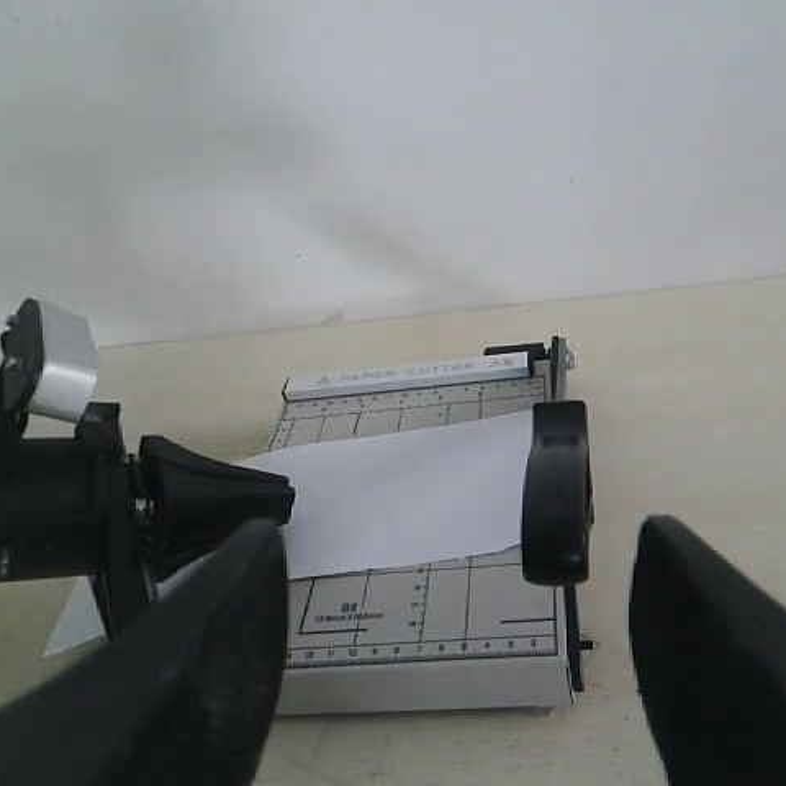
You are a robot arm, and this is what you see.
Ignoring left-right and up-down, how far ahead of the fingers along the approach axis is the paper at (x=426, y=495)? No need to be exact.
28 cm from the fingertips.

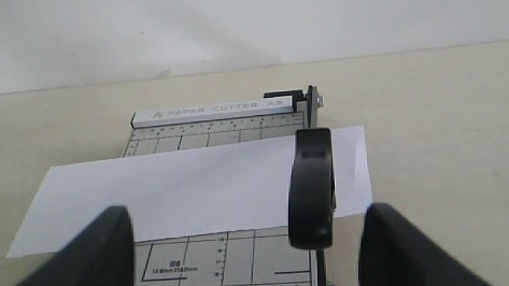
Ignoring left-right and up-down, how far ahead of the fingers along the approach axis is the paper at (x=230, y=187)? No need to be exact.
28 cm from the fingertips.

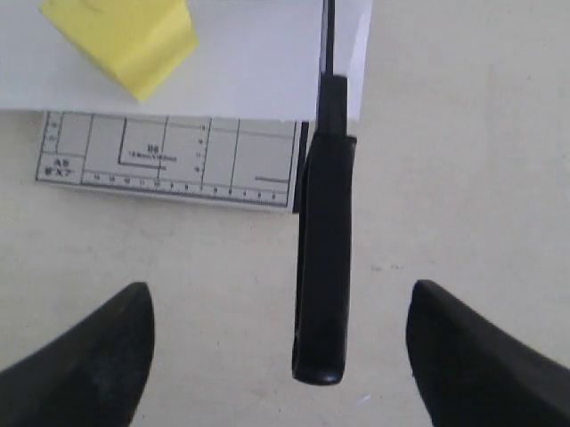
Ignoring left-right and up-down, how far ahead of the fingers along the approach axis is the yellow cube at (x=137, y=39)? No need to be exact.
17 cm from the fingertips.

